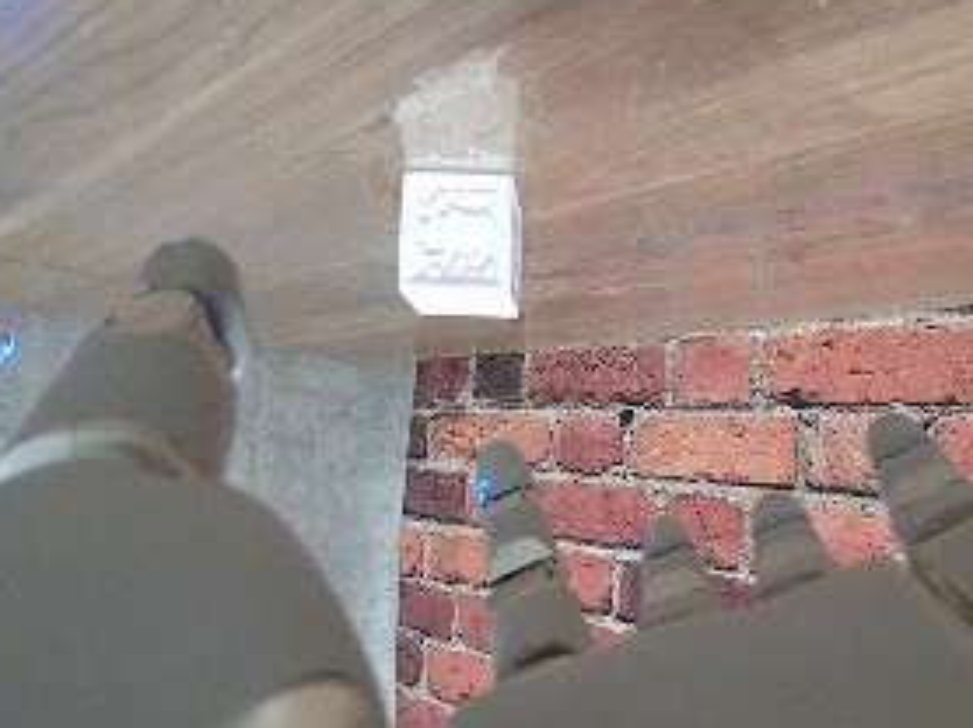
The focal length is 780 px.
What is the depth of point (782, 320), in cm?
67.2
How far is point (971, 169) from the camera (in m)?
0.339
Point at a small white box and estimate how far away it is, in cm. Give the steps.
Location: (460, 204)
Edges: (400, 245), (516, 245)
Apparent span = 516 − 400 = 116 px
True span ≈ 5.4 cm
Distance from the camera = focal length × true span ÷ apparent span = 780 × 5.4 ÷ 116 = 36.3 cm
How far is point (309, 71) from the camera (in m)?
0.278
